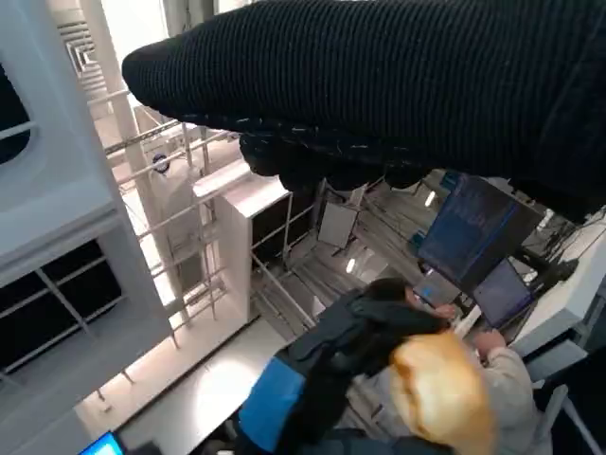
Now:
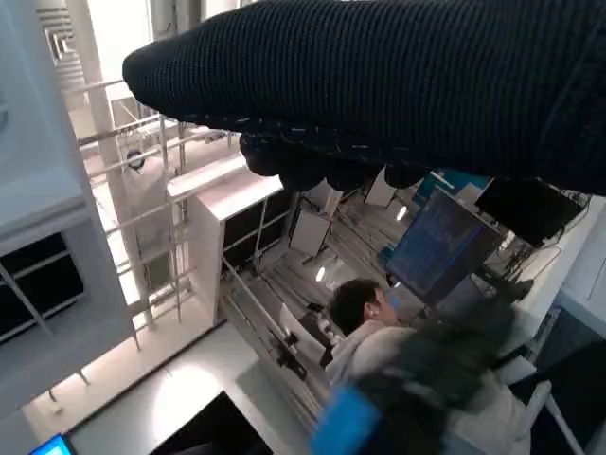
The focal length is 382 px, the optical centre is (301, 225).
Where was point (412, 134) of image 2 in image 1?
on the gripper
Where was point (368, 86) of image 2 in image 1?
on the gripper
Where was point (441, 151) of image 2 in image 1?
on the gripper
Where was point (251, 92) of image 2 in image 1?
on the gripper
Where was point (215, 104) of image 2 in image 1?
on the gripper
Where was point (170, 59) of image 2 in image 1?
on the gripper
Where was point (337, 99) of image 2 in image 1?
on the gripper
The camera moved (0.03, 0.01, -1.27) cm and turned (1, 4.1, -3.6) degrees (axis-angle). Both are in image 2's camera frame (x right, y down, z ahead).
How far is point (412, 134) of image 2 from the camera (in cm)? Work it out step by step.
Same point in image 1: it moves with the camera, so can't triangulate
Depth by eye ≈ 6.5 cm
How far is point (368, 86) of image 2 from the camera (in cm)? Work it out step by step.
Same point in image 1: it moves with the camera, so can't triangulate
Depth by eye ≈ 6.4 cm
